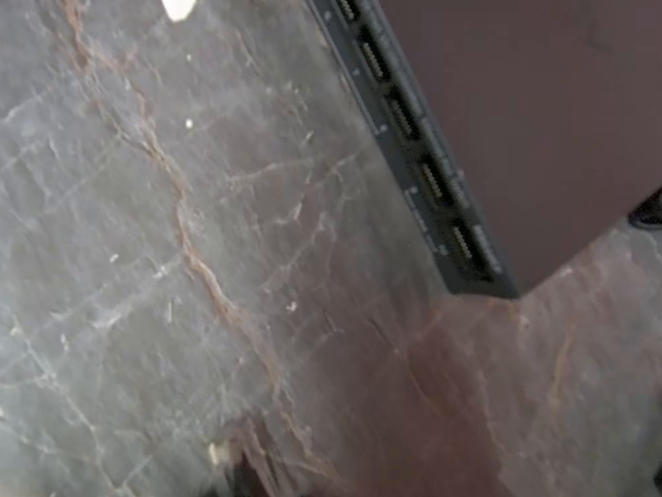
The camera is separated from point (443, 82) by 10.2 cm.
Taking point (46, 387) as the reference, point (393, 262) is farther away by 4.0 cm.
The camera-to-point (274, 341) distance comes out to 10.6 cm.
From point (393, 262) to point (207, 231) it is 4.9 cm.
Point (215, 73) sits 10.7 cm from the camera.
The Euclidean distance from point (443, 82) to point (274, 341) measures 6.4 cm.
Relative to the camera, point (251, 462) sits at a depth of 10.0 cm.
